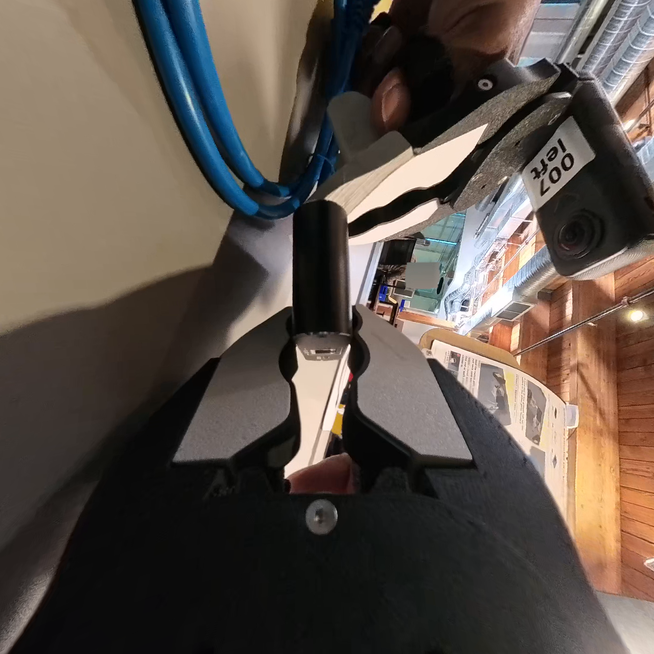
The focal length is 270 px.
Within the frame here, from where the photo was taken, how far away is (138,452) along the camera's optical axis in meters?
0.065

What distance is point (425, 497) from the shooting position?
0.172 ft

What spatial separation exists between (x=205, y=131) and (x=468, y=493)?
109 mm

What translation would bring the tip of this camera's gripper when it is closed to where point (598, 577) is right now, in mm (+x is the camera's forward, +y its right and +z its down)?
(2304, 2428, 2247)

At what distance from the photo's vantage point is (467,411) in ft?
0.245

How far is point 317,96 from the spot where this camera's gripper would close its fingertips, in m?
0.116

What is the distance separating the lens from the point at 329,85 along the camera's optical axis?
146 millimetres

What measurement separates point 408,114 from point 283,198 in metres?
0.068

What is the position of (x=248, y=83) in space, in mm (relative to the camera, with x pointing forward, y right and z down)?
(93, -27, -83)

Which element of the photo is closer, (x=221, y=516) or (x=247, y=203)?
(x=221, y=516)

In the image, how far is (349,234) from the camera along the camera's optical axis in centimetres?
14.9

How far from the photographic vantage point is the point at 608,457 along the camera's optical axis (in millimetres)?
2755

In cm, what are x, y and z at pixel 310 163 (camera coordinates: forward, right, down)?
(14.4, -0.9, -8.6)

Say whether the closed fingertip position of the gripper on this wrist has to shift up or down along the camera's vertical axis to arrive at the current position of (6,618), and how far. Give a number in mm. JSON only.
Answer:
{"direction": "down", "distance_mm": 72}

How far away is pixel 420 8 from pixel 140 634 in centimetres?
24.3

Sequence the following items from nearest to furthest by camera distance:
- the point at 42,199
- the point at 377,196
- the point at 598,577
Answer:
the point at 42,199 < the point at 377,196 < the point at 598,577

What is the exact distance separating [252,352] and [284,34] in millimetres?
123

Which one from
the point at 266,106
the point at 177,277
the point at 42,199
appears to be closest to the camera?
the point at 42,199

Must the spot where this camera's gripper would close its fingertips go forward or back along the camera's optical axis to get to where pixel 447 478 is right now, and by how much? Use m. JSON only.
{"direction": "back", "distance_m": 0.085}

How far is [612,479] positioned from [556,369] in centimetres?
161.8

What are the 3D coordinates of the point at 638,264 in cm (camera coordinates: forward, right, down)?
(298.4, 338.7, -68.0)

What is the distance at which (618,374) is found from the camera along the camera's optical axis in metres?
2.967

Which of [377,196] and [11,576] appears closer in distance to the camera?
[11,576]

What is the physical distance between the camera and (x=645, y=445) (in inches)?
99.44

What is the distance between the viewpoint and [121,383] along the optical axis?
2.89 inches

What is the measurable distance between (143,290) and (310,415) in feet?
0.954
